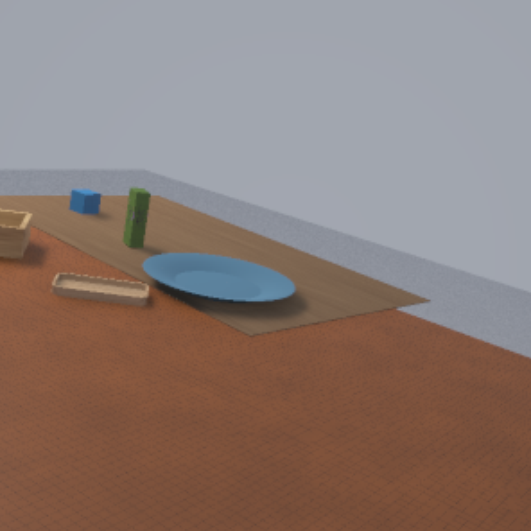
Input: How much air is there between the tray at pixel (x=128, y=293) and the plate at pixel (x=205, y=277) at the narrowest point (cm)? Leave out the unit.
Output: 1.2
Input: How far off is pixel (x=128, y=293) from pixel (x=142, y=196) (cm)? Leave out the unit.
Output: 23.2
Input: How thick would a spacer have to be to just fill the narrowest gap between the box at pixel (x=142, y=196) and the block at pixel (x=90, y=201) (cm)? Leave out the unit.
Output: 16.0
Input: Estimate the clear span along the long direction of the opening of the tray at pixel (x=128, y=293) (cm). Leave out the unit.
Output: 10.5
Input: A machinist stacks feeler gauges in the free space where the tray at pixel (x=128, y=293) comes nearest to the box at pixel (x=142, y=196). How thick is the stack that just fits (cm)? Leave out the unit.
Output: 19.2
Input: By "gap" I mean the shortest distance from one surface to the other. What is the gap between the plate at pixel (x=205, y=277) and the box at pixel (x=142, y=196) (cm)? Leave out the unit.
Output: 7.8
